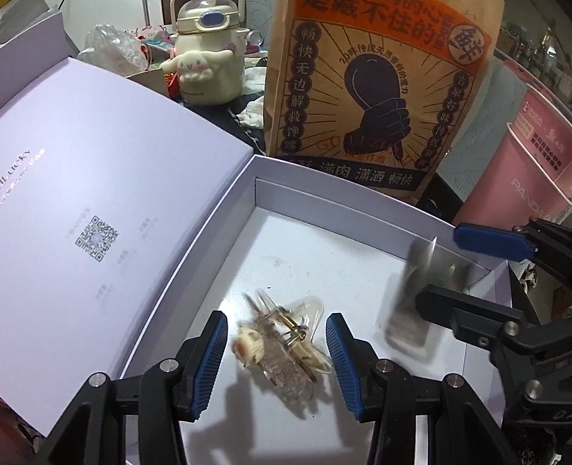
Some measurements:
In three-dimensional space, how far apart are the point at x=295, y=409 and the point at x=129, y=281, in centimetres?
12.5 centimeters
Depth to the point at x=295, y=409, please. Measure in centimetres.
13.1 centimeters
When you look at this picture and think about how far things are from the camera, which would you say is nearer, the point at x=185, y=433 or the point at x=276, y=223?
the point at x=185, y=433
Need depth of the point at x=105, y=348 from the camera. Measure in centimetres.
8.6 centimeters
